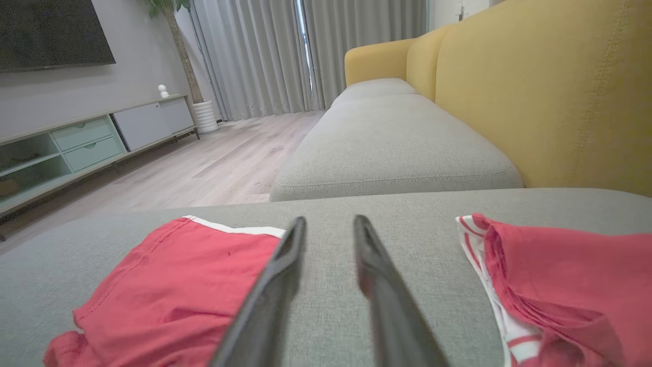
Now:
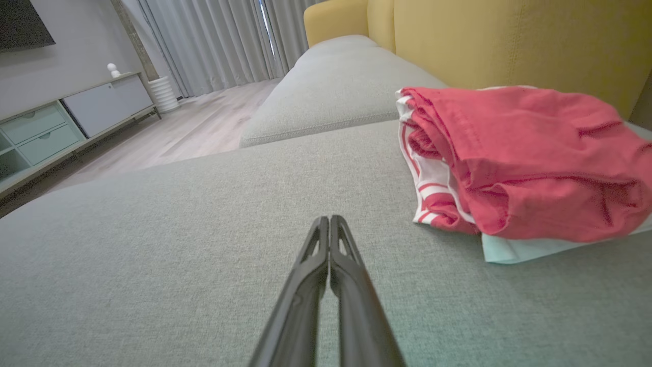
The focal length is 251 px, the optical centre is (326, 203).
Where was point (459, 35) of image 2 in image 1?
[516, 100]
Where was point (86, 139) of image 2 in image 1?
[127, 152]
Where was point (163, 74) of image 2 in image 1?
[207, 98]
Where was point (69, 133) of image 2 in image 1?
[112, 145]
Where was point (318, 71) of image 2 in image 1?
[357, 116]
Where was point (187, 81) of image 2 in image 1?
[228, 106]
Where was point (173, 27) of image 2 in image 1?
[223, 57]
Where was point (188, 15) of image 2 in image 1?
[238, 47]
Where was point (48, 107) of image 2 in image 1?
[98, 120]
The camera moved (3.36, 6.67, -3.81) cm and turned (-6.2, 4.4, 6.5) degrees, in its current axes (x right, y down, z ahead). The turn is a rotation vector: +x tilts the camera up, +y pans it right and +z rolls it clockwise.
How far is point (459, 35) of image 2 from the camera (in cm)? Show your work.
Match in image 1: (516, 100)
Lens distortion: small
Without the rotation = (516, 100) rotated by (6.2, -4.4, -6.5) degrees = (483, 53)
Disparity in x = 483 - 459 = 24 px
Pixels from centre = 483 - 326 = 157 px
Depth = (focal length × move right - pixels from centre × move ahead) / disparity = (251 × 3.36 - 157 × (-3.81)) / 24 = (843.36 - (-598.17)) / 24 = 1441.53 / 24 = 60.1 cm
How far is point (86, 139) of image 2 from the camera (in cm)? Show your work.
Match in image 1: (127, 152)
Lens distortion: too large to triangulate
Depth by eye ≈ 189.3 cm
